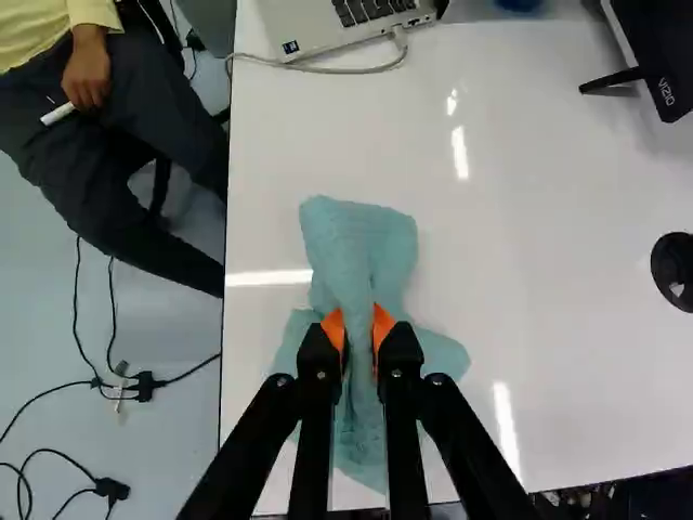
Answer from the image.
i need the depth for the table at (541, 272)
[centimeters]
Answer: 26.5 centimeters
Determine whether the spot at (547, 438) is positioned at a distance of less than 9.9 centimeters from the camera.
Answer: no
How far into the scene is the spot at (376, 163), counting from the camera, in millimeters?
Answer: 300 millimeters
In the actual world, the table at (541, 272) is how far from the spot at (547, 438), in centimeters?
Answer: 15.5 centimeters
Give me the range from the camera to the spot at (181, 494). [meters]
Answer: 0.926 meters
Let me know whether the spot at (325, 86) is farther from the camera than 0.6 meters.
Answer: no
